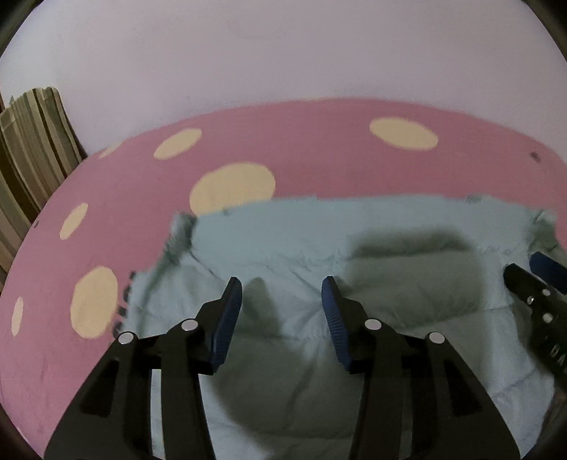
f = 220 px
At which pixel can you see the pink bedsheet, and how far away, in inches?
<318, 148>, 11.1 inches
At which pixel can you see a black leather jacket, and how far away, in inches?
no black leather jacket visible
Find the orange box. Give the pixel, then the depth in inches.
not found
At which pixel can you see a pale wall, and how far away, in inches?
<282, 51>, 13.3 inches
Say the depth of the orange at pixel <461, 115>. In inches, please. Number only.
can't see any orange
